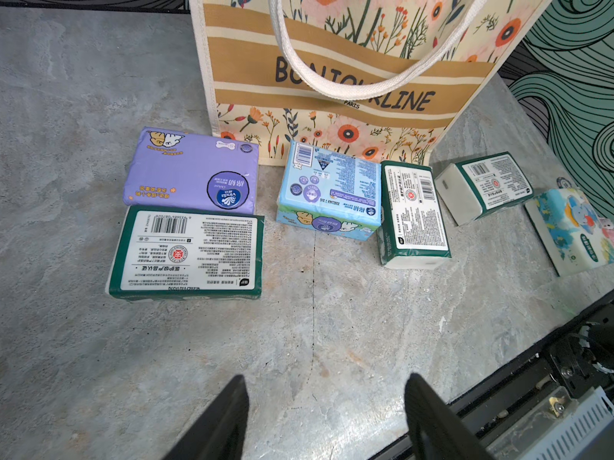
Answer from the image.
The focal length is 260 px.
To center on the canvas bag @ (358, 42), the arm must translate right.
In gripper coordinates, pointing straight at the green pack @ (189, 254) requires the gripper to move down.
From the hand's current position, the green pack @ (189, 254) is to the left.
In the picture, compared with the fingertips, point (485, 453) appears lower.
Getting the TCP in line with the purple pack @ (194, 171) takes 0.151 m to the left and 0.015 m up.
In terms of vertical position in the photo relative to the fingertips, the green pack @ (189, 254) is further up.
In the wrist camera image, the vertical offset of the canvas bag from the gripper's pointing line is 0.133 m up.
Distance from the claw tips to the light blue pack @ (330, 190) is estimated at 0.258 m.
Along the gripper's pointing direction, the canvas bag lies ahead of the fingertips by 0.254 m.
